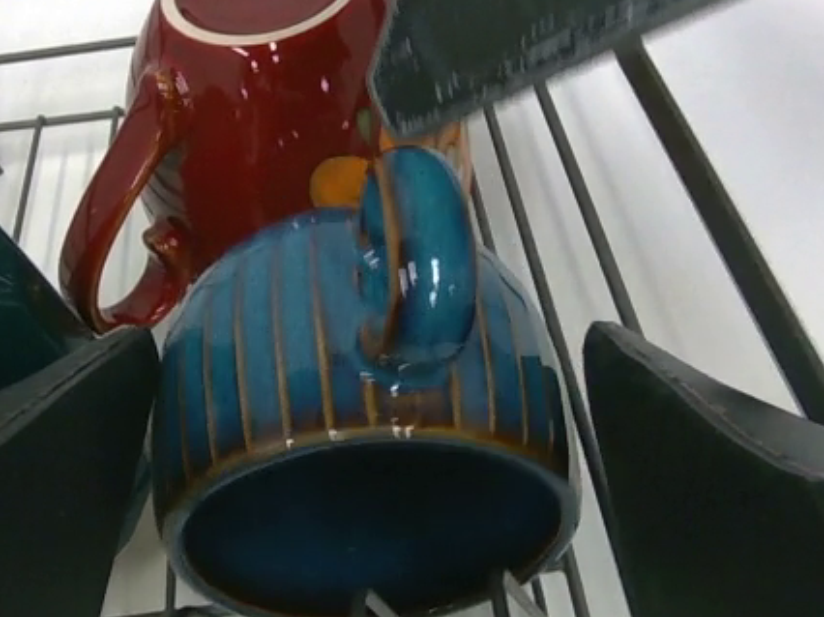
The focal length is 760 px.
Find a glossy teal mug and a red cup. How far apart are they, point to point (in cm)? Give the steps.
Glossy teal mug: at (362, 434), depth ≈ 11.8 cm
Red cup: at (264, 24), depth ≈ 19.7 cm
Gap across the image ≈ 9.1 cm
Depth gap = 19.7 − 11.8 = 7.9 cm
Distance = √(gap across the image² + depth gap²) = √(9.1² + 7.9²) = 12.1 cm
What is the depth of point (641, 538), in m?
0.116
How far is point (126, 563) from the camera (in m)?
0.216
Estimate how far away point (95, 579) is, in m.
0.116
